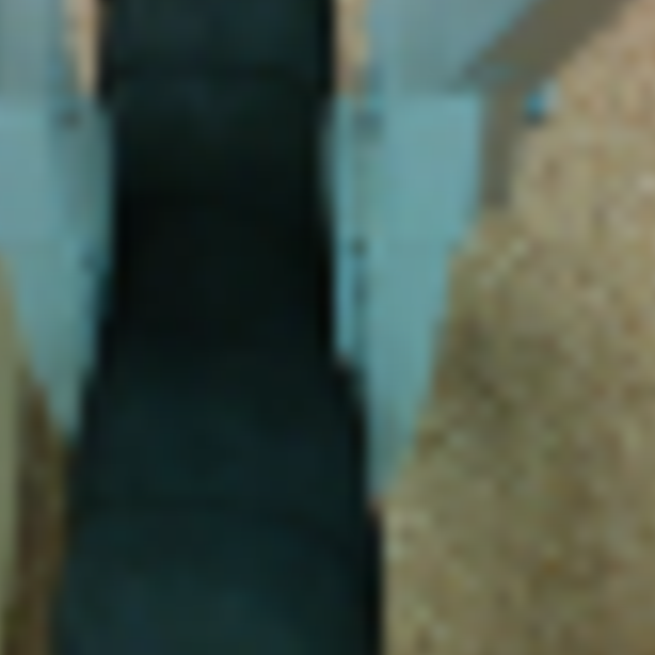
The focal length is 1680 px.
Less than 40 cm from the camera: is that where the spot at pixel x=423, y=615 is? (Y/N)

Y

How far would I have to move to get from the spot at pixel x=647, y=71 to the spot at pixel x=423, y=615 in a straight line?

roughly 14.7 cm

distance camera the spot at pixel x=647, y=71

roughly 39.2 cm

I want to know how far the spot at pixel x=7, y=615 is from the spot at pixel x=535, y=567.

roughly 10.2 cm

How far is the spot at pixel x=599, y=199 away from the spot at pixel x=599, y=295?

roughly 2.7 cm

